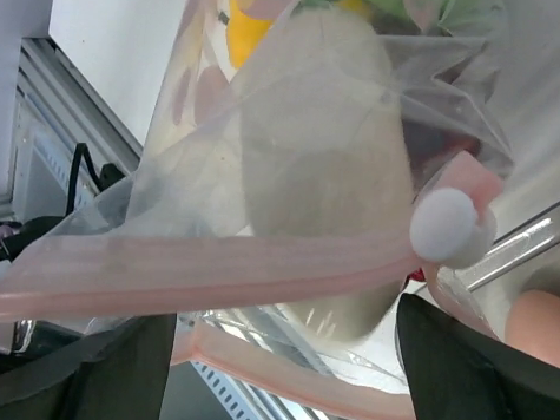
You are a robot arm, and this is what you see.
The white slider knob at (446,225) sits 4.2 inches from the camera.
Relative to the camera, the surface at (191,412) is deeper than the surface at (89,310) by 18.9 inches.
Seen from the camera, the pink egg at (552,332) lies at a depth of 9.4 inches.
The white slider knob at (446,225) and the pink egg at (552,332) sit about 7.1 inches from each other.
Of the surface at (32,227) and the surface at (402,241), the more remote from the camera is the surface at (32,227).
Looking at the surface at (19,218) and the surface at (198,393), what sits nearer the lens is the surface at (198,393).
